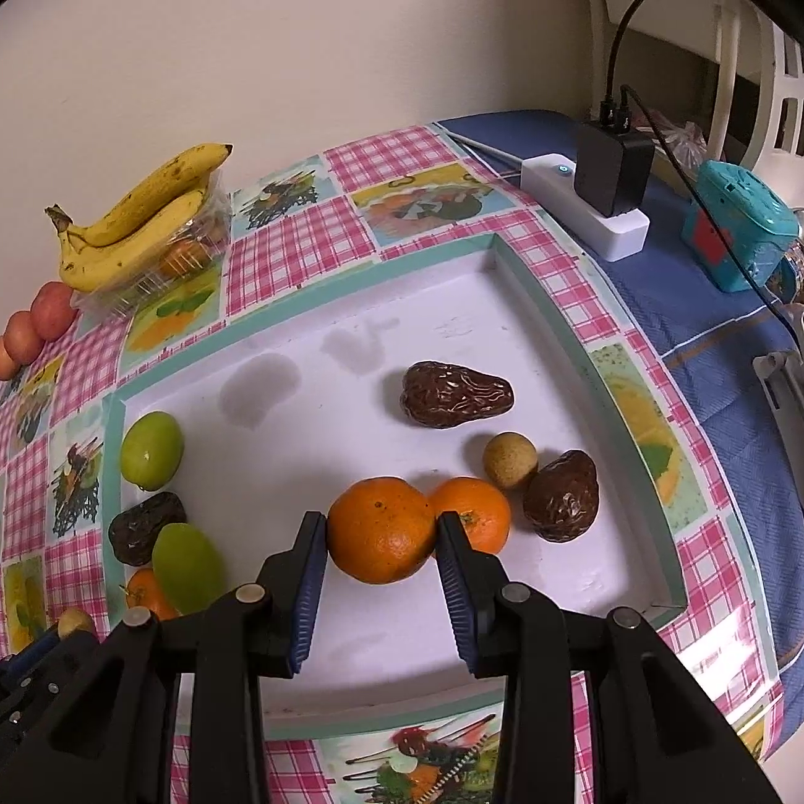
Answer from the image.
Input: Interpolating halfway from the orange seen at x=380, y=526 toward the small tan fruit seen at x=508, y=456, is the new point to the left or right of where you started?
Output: right
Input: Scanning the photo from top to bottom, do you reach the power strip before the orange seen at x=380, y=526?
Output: yes
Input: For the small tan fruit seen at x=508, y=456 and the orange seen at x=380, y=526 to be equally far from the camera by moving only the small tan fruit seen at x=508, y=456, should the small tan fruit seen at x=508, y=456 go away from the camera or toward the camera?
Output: toward the camera
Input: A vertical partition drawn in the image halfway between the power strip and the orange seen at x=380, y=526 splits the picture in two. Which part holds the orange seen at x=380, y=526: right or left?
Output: left
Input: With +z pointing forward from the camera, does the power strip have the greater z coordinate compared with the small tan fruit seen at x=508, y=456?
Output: yes
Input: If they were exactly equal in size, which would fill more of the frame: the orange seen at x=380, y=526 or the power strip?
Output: the orange
